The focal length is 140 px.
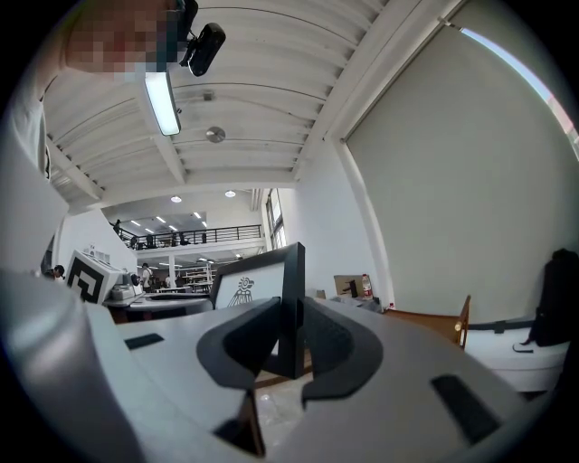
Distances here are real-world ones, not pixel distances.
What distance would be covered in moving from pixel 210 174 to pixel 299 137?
5.145 feet

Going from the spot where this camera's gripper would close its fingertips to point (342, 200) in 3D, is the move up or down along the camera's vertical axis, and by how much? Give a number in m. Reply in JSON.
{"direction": "up", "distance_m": 0.400}

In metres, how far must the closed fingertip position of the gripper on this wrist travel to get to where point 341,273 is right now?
1.669

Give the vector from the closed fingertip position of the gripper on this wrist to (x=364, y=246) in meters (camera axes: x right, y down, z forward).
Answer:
(0.706, 0.099, 1.124)

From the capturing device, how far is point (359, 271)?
130.0cm

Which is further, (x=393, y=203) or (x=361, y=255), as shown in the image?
(x=361, y=255)

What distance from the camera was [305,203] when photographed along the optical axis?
2390 mm

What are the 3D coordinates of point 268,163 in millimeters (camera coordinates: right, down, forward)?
(-412, -1175, 2211)

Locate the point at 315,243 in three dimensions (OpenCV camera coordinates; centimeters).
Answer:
(37.7, 21.0, 218.4)

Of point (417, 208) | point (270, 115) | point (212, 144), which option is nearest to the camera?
point (417, 208)

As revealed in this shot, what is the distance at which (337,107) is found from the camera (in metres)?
1.188

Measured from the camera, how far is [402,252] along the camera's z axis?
1.017m

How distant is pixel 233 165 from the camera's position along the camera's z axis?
2.053 metres

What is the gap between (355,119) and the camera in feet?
4.029

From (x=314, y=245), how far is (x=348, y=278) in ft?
2.880

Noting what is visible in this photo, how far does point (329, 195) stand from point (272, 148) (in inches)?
45.48

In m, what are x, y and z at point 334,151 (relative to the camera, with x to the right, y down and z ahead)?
(0.513, -0.964, 1.484)

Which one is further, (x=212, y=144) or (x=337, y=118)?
(x=212, y=144)

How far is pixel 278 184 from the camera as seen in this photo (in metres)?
2.427

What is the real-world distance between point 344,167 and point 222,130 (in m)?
1.326

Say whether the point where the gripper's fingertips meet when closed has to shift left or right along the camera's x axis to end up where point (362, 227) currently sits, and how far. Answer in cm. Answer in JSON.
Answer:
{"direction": "right", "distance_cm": 68.7}

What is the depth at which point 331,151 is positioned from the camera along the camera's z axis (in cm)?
153.7

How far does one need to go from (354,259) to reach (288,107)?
1916 millimetres

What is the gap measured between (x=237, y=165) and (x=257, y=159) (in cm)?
35.9

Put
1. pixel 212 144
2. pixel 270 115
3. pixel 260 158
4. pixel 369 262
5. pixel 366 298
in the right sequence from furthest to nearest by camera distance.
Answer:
pixel 260 158 > pixel 212 144 > pixel 270 115 > pixel 369 262 > pixel 366 298

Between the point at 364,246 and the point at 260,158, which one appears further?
the point at 260,158

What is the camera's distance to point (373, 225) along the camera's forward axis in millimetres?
1241
